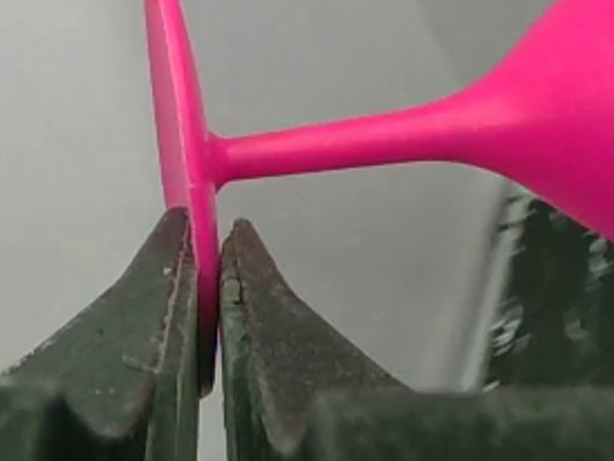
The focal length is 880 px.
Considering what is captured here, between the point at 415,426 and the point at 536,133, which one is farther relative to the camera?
the point at 536,133

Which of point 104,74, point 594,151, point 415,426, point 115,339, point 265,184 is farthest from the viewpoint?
point 265,184

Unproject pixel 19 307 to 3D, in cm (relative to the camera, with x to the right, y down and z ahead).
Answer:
(-13.0, 3.5, 39.2)

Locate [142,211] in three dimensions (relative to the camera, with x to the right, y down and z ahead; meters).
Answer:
(-0.085, -0.010, 0.450)

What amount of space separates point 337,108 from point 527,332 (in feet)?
0.834

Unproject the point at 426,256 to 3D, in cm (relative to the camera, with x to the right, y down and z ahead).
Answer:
(9.3, 1.9, 71.0)

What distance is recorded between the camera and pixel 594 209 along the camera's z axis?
0.523ft

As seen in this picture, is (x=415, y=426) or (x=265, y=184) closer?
(x=415, y=426)

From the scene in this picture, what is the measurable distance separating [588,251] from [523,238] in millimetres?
56

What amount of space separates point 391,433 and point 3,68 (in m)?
0.374

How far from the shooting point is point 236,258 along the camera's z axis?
0.118m

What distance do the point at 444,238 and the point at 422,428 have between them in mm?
709

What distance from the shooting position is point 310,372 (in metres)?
0.082

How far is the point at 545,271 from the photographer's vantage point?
74.3cm

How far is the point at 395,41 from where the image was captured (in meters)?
0.652

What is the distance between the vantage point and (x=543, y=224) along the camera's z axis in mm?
768

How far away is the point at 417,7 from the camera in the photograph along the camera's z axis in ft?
2.229

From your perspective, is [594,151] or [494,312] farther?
[494,312]

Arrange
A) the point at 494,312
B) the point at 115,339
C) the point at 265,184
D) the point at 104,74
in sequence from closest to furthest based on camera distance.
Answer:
the point at 115,339
the point at 104,74
the point at 265,184
the point at 494,312

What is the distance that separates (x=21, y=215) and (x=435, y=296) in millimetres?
414

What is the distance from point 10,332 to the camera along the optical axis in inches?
15.31

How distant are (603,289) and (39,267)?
0.470m

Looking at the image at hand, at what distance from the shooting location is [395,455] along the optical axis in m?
0.034
